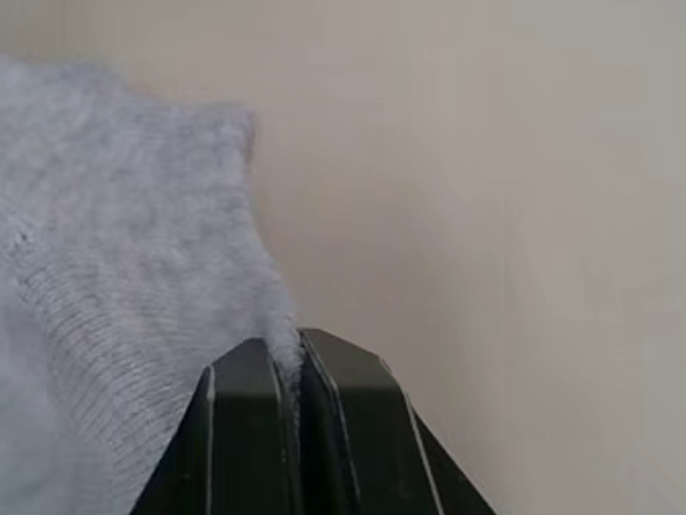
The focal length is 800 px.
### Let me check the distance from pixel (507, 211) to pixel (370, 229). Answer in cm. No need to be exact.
3 cm

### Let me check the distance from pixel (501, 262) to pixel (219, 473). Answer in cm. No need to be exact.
10 cm

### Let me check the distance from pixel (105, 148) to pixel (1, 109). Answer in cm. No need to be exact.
2 cm

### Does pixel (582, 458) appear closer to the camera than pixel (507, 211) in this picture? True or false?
true

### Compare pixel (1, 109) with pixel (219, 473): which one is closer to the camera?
pixel (219, 473)

